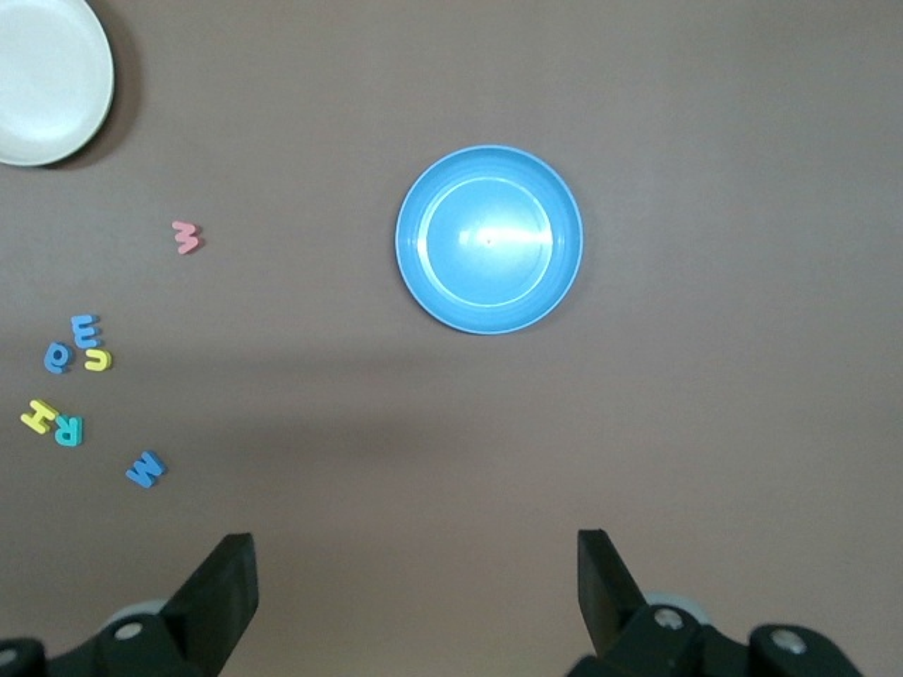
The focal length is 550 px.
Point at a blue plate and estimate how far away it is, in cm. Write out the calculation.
Location: (490, 229)
Endpoints: (488, 145), (488, 333)
Apparent size = 333 − 145 = 188 px
True size ≈ 19.6 cm
Distance = focal length × true size ÷ apparent size = 550 × 19.6 ÷ 188 = 57.3 cm
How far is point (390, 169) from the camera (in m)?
0.591
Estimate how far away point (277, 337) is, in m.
0.613
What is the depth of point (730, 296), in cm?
59.7
